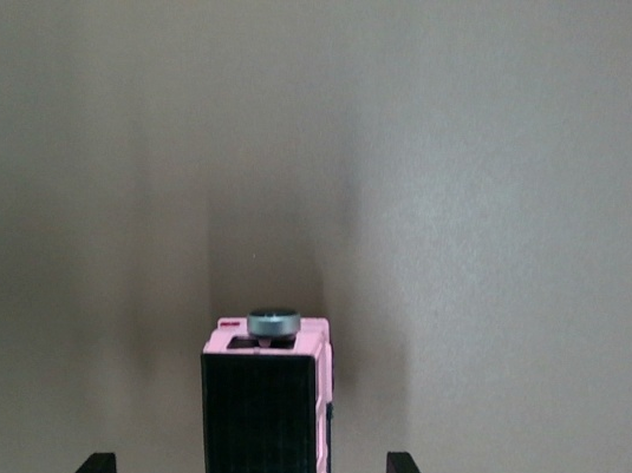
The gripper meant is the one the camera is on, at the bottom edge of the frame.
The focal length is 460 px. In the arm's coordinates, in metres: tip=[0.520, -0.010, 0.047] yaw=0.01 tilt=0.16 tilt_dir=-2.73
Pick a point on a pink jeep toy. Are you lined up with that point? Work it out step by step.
Pink jeep toy: at (268, 442)
Where the gripper would land: (254, 456)
Error right in the picture ≈ 0.005 m
Error up in the picture ≈ 0.006 m
Picture right, in the arm's axes = (cos(yaw), sin(yaw)) = (cos(0.01), sin(0.01)) = (1.000, 0.010)
Picture up, in the arm's axes = (-sin(yaw), cos(yaw)) = (-0.010, 1.000)
Move = error right × picture right + error up × picture up = 0.005 × (1.000, 0.010) + 0.006 × (-0.010, 1.000) = (0.005, 0.006) m
New position = tip + move = (0.520, -0.010) + (0.005, 0.006) = (0.525, -0.004) m
Distance to move = √(0.005² + 0.006²) = 0.008 m
Lined up (within 0.02 m)? 0.008 < 0.02, so yes
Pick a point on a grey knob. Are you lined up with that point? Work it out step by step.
Grey knob: at (275, 322)
Where the gripper would land: (254, 456)
Error right in the picture ≈ 0.006 m
Error up in the picture ≈ 0.047 m
Picture right, in the arm's axes = (cos(yaw), sin(yaw)) = (cos(0.01), sin(0.01)) = (1.000, 0.010)
Picture up, in the arm's axes = (-sin(yaw), cos(yaw)) = (-0.010, 1.000)
Move = error right × picture right + error up × picture up = 0.006 × (1.000, 0.010) + 0.047 × (-0.010, 1.000) = (0.006, 0.047) m
New position = tip + move = (0.520, -0.010) + (0.006, 0.047) = (0.526, 0.037) m
Distance to move = √(0.006² + 0.047²) = 0.047 m
Lined up (within 0.02 m)? 0.047 ≥ 0.02, so no
